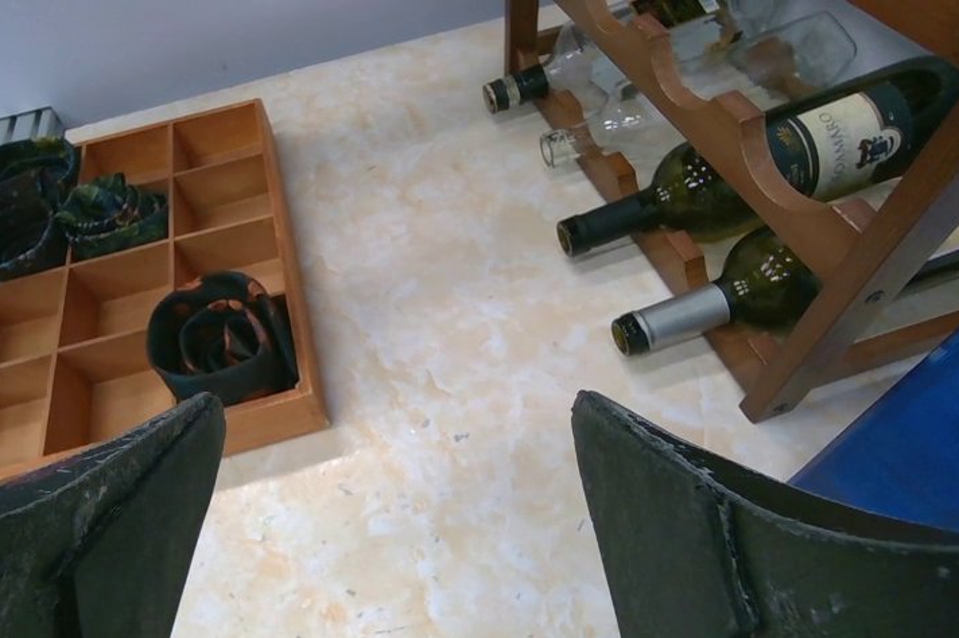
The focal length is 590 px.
Q1. Suppose the image is mirrored across its horizontal midline. Is the wooden compartment tray located at (26, 382) then left or right of centre?
A1. Left.

Q2. If the green wine bottle located at (847, 135) were slid straight up to the top edge of the photo, would it still be in the left half?
A2. No.

Q3. Is it true that the part of the wine rack located at (864, 245) is anywhere but the left half of the image?
A3. Yes.

